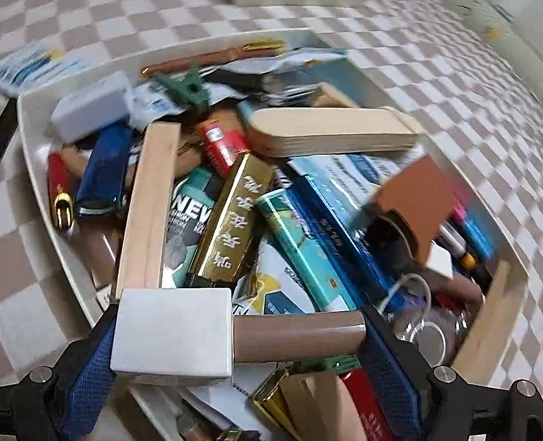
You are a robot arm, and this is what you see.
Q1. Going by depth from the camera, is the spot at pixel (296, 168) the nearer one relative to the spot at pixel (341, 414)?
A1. no

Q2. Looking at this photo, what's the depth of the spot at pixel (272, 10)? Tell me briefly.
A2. Around 36.9 cm.

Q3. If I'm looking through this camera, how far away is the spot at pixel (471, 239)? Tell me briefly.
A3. About 22.4 cm from the camera.

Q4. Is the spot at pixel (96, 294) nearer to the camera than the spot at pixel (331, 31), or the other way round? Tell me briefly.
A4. The spot at pixel (96, 294), it seems.

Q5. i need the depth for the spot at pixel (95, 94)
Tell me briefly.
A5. 15.2 cm.

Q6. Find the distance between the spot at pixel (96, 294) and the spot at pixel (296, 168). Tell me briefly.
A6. Roughly 12.4 cm.

